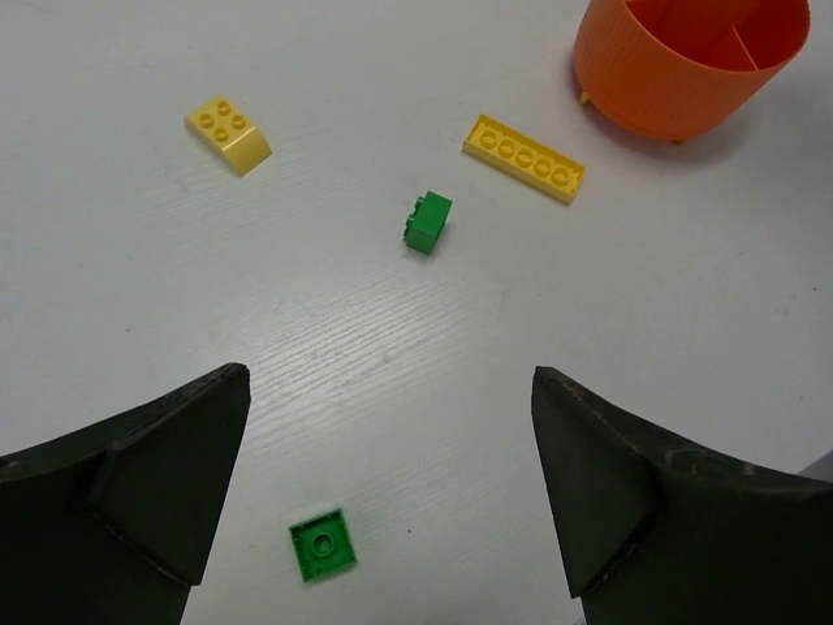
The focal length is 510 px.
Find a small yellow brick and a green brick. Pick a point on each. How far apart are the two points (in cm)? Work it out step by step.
Small yellow brick: at (229, 133), depth ~ 37.0 cm
Green brick: at (426, 222), depth ~ 35.2 cm
Offset in the image plane ~ 15.8 cm
Depth offset = 37.0 - 35.2 = 1.8 cm
Distance = sqrt(offset in the image plane**2 + depth offset**2) = sqrt(15.8**2 + 1.8**2) = 15.9 cm
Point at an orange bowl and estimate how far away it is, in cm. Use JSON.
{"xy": [665, 83], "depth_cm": 36.0}
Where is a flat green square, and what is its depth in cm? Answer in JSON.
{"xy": [323, 546], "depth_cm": 29.8}
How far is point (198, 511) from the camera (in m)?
0.12
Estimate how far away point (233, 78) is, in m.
0.41
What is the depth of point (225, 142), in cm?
36.8
